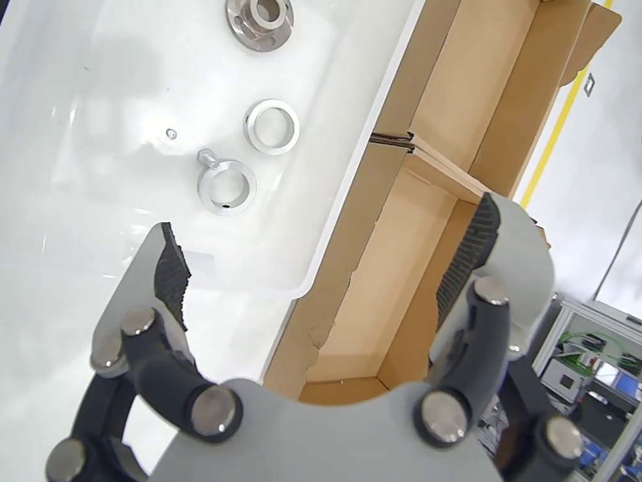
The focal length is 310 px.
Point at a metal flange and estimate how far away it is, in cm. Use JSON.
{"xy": [260, 12], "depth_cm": 23.4}
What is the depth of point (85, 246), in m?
0.236
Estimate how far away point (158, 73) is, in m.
0.227
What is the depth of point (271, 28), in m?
0.236
